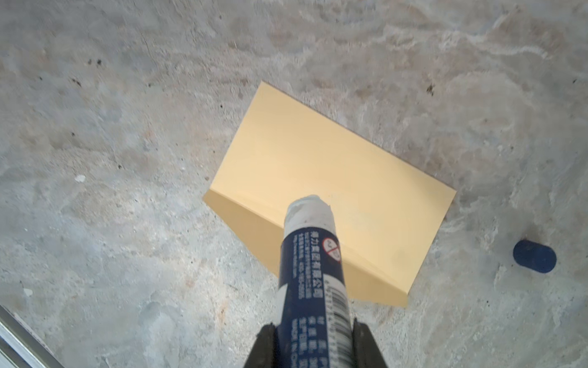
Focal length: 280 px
[request] i need the depth for the glue stick seen at <310, 262>
Use inches. Roughly is fine. Don't use digits.
[reply] four inches
[request] What's the distance to point <297, 361> from the camera position, in inches? Roughly is fine. Don't use digits.
[reply] three inches
[request] Please report the distance between the lens and point <39, 291>. Use inches. Roughly is fine. Don't use digits.
[reply] eleven inches
[request] Report the depth value at point <126, 74>. Use inches. Roughly is fine. Don't use digits.
[reply] eleven inches
[request] Camera distance of point <353, 160>, in inches? Roughly is fine. Don't use digits.
[reply] eleven inches
